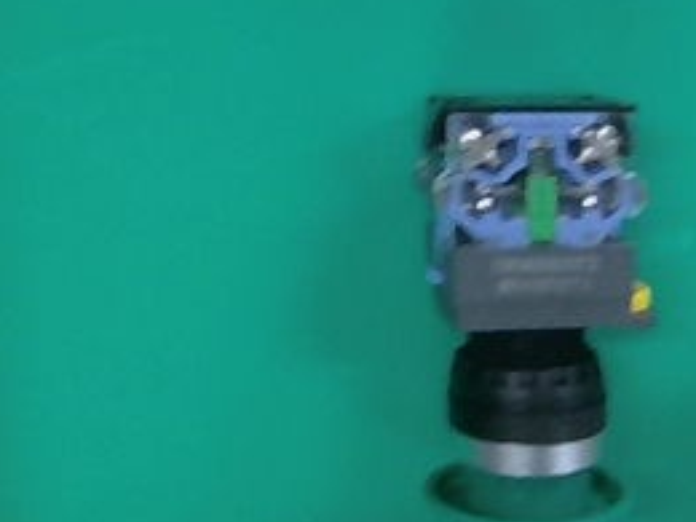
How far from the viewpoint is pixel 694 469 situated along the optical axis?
0.256 meters

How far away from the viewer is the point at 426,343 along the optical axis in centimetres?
24.6

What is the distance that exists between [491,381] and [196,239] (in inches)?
2.42

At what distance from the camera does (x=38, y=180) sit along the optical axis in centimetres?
23.2

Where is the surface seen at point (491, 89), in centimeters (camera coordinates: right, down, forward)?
(2.7, -3.3, 23.3)

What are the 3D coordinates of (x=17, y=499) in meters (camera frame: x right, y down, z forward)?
(-0.063, 0.045, 0.248)

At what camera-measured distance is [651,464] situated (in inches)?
10.05

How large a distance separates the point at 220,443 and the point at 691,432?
0.095 meters

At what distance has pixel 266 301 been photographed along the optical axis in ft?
0.792

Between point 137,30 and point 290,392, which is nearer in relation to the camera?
point 137,30

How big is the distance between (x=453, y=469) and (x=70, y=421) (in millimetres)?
75

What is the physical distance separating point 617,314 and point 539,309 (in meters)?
0.014

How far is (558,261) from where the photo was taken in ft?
0.708

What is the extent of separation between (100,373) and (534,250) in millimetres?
87

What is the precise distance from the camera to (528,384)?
0.225 metres

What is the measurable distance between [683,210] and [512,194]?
0.047 meters

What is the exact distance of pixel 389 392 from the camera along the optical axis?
248 mm

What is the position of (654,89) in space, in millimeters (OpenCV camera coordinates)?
(59, -33, 235)

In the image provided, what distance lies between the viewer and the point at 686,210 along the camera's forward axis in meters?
0.242
